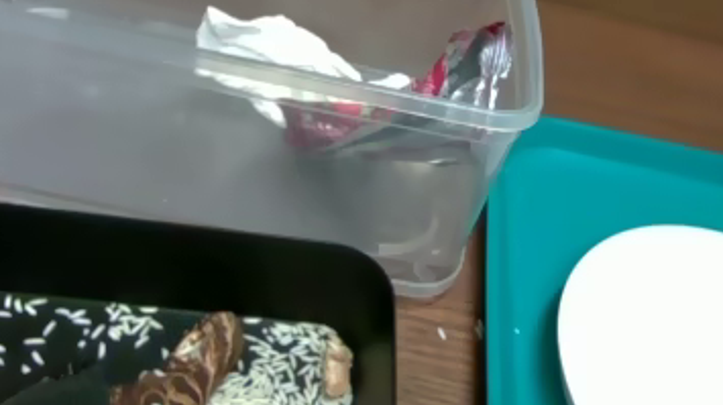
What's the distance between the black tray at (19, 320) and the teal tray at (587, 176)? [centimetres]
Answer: Around 30.1 cm.
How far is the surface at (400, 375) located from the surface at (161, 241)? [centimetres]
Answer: Around 10.9 cm.
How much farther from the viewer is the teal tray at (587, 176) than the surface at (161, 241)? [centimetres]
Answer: Around 13.1 cm.
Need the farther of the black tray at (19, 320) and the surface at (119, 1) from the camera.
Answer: The surface at (119, 1).
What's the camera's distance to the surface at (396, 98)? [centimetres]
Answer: Around 23.4 cm.
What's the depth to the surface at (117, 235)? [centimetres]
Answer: Around 26.0 cm.
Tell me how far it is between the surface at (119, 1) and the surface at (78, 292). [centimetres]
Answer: Around 22.4 cm.
